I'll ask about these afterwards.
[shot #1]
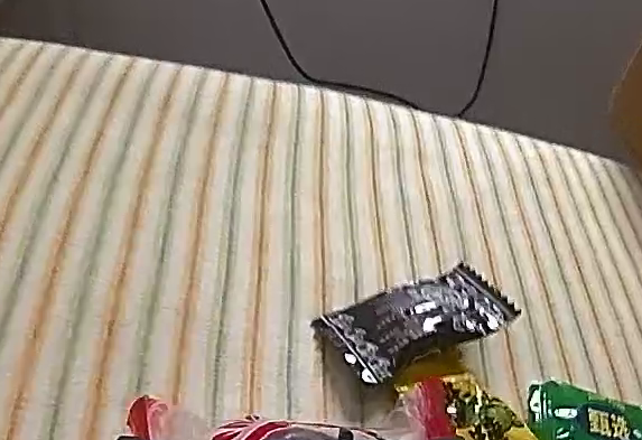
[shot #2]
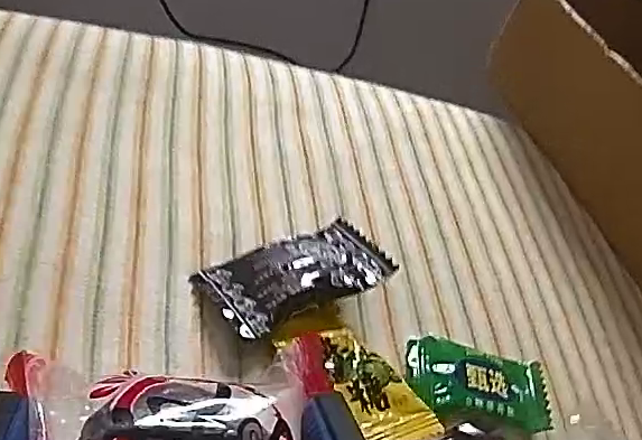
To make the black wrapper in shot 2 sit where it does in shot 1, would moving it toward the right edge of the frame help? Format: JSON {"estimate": "yes"}
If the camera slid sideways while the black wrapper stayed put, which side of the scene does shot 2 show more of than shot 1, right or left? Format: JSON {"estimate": "right"}
